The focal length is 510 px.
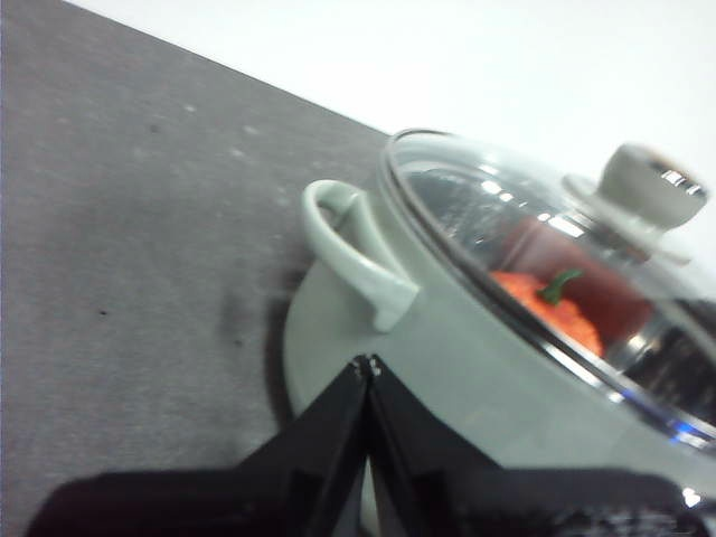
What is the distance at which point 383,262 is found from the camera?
203mm

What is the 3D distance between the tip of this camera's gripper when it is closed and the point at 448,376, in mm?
65

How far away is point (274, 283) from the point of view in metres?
0.360

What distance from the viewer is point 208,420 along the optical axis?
25.0 cm

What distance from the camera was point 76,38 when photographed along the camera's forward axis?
0.534 m

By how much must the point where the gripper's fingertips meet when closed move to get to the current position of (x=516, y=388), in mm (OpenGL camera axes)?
(52, -14, -43)

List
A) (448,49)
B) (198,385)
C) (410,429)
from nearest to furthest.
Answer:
(410,429), (198,385), (448,49)

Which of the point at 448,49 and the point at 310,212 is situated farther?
the point at 448,49

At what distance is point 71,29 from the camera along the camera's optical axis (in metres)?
0.546

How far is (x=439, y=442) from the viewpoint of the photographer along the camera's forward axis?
0.283 feet

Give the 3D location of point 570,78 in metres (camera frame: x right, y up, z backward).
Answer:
(0.319, 0.299, -0.801)

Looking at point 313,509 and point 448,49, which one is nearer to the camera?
point 313,509

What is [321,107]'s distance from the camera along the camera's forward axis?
0.745m

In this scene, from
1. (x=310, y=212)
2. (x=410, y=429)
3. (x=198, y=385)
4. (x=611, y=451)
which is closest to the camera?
(x=410, y=429)

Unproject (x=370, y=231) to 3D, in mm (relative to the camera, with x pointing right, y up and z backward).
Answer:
(2, 16, -216)

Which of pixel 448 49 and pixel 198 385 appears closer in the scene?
pixel 198 385

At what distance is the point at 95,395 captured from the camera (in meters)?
0.233

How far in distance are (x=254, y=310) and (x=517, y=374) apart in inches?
7.79

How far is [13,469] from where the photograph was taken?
0.634 ft

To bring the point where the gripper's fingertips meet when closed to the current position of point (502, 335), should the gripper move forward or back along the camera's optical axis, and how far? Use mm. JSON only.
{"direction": "forward", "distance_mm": 43}

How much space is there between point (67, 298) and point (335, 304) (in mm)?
145

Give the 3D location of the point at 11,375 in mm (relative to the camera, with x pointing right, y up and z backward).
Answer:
(-154, -46, -221)

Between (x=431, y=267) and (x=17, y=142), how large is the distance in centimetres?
32.1

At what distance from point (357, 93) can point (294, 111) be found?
123 mm

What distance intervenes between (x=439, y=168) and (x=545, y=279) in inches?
3.77

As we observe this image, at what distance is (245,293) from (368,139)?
0.452m

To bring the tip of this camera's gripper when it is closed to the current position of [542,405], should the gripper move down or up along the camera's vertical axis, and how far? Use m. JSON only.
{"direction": "down", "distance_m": 0.019}
